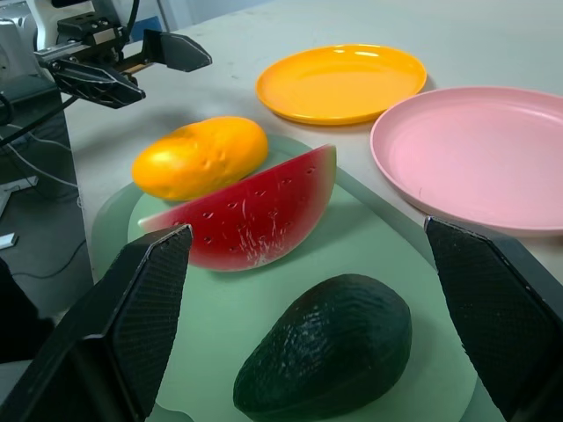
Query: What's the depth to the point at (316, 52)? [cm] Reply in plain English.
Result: Somewhere near 47.6 cm.
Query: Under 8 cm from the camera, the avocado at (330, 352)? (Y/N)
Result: N
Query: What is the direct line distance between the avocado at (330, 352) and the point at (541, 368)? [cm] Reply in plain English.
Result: Somewhere around 8.5 cm.
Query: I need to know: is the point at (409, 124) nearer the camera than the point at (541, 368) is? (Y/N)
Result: N
